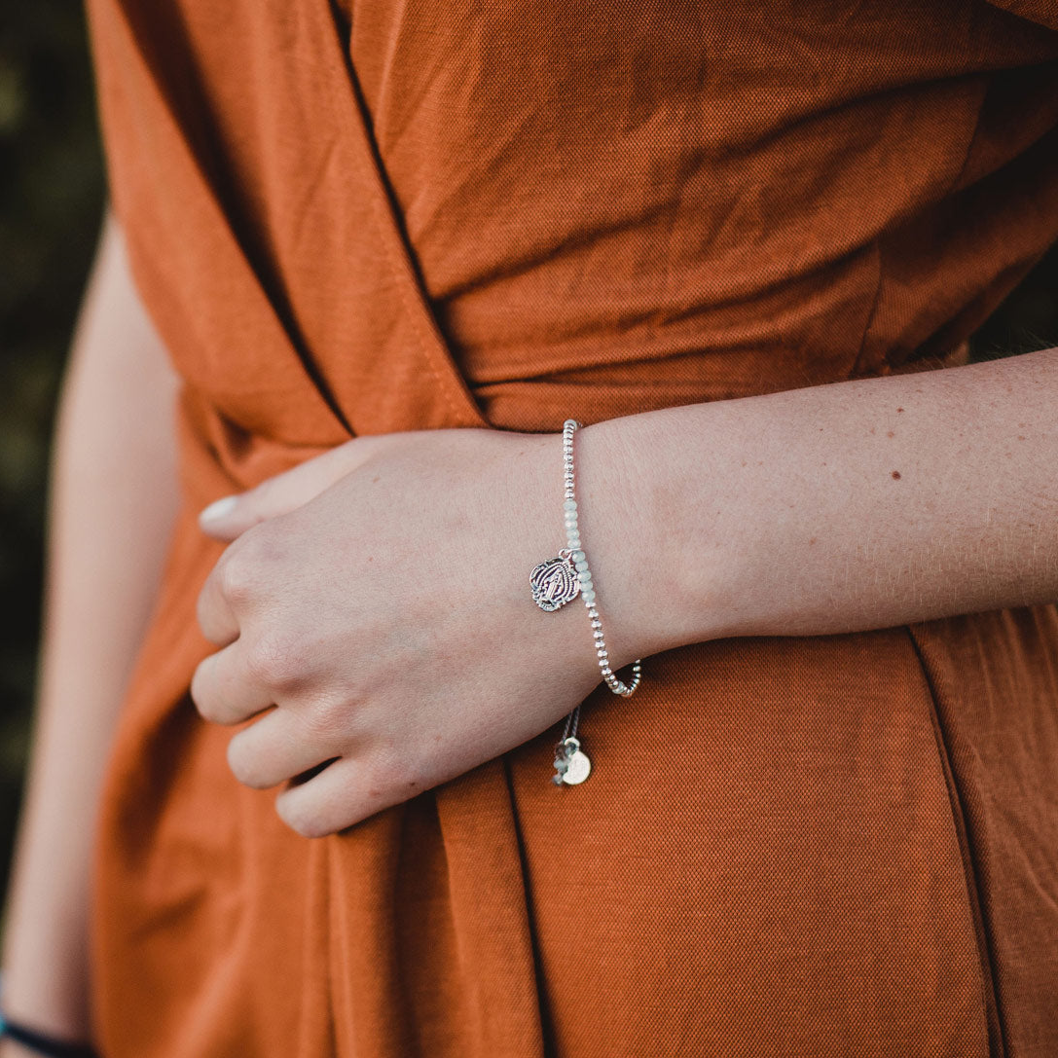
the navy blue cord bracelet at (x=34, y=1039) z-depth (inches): 17.4
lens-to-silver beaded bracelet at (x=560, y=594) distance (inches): 12.3
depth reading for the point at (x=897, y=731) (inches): 12.8
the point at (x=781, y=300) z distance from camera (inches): 13.1
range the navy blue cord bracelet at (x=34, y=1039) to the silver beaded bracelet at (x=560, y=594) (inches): 10.0
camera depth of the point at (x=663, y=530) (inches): 12.3
